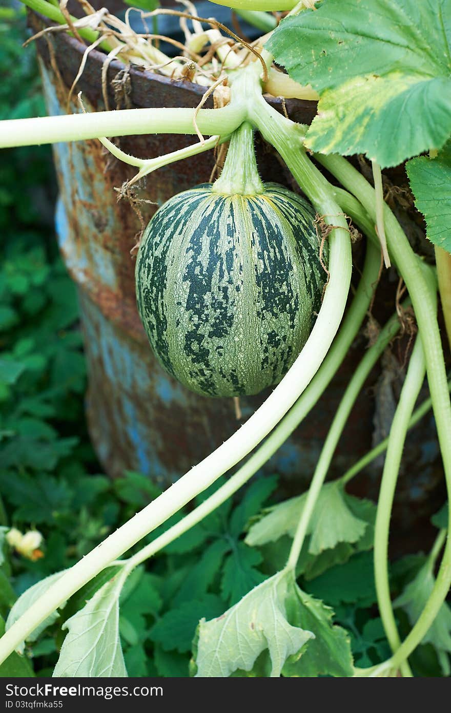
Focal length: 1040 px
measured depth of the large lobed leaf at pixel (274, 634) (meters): 0.919
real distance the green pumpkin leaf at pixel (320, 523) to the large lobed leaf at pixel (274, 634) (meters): 0.176
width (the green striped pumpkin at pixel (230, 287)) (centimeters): 17.9
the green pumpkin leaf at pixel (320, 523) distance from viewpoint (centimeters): 106.8
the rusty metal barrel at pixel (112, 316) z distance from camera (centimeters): 122.5
